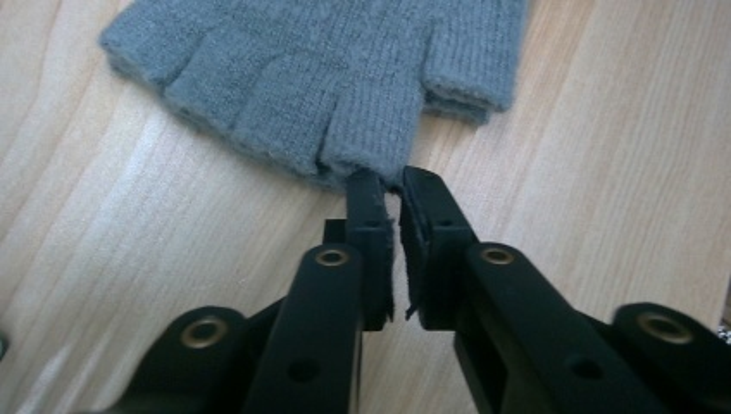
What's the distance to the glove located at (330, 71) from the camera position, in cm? 11.7 cm
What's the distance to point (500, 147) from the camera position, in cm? 12.9 cm
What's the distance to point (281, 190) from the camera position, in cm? 11.7 cm
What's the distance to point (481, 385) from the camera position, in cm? 6.7 cm
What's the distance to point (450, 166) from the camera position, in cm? 12.6 cm
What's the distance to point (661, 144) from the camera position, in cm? 13.8 cm
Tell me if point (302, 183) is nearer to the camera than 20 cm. yes
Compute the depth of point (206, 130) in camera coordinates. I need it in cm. 11.7 cm
